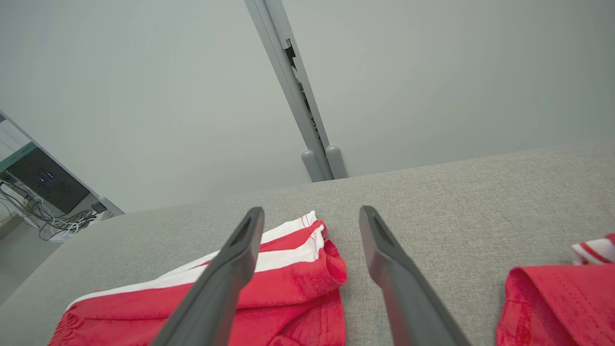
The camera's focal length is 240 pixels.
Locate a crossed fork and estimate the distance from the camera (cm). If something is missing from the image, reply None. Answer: None
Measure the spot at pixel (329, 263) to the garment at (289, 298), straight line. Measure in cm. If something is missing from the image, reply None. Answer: 4.0 cm
